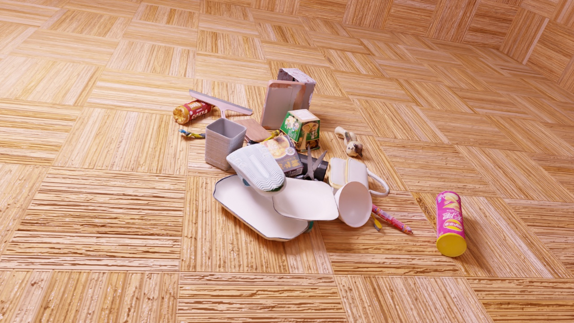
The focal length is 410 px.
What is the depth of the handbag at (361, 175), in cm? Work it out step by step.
Endpoints: (328, 179), (388, 185)
Actual size ≈ 17.4 cm
Apparent size = √((388 − 328)² + (185 − 179)²) = 60 px
Depth = focal length × actual size ÷ apparent size = 410 × 17.4 ÷ 60 = 118.9 cm
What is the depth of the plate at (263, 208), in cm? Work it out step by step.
Endpoints: (215, 183), (297, 236)
Actual size ≈ 24.4 cm
Apparent size = √((297 − 215)² + (236 − 183)²) = 98 px
Depth = focal length × actual size ÷ apparent size = 410 × 24.4 ÷ 98 = 102.1 cm
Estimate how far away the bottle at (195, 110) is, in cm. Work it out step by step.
Endpoints: (175, 121), (210, 104)
Actual size ≈ 13.0 cm
Apparent size = √((210 − 175)² + (121 − 104)²) = 39 px
Depth = focal length × actual size ÷ apparent size = 410 × 13.0 ÷ 39 = 136.7 cm
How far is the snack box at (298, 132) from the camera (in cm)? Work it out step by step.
Endpoints: (302, 108), (302, 152)
Actual size ≈ 14.3 cm
Apparent size = 152 − 108 = 44 px
Depth = focal length × actual size ÷ apparent size = 410 × 14.3 ÷ 44 = 133.2 cm
